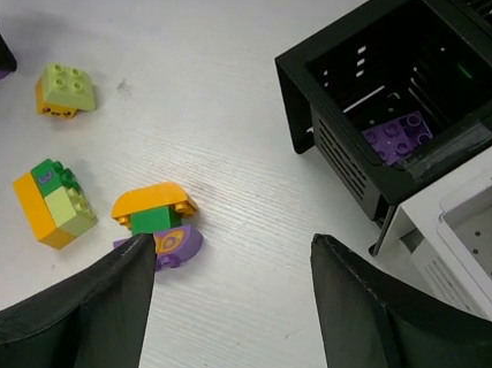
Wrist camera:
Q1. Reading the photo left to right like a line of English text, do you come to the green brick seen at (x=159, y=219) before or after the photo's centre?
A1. before

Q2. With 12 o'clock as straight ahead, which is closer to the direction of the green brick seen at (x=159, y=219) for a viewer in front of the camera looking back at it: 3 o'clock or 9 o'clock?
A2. 3 o'clock

